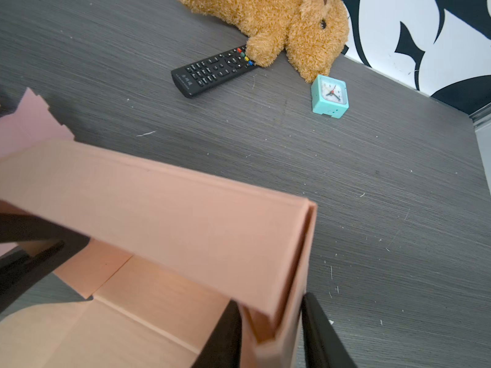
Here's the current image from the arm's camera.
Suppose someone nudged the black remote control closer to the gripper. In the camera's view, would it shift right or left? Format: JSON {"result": "right"}
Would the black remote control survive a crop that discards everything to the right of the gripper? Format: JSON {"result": "yes"}
